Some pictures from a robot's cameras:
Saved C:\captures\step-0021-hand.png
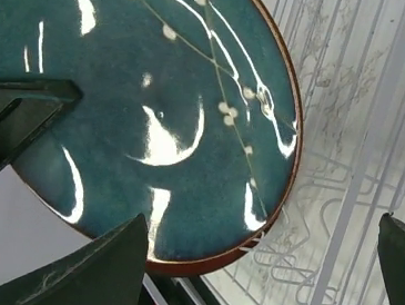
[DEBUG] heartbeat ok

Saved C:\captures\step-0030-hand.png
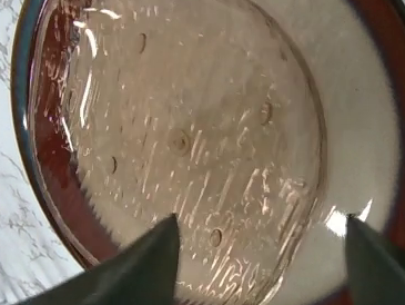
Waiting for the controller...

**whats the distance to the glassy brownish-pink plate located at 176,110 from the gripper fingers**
About 8.1 cm

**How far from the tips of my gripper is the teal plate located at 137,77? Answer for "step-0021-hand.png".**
About 15.9 cm

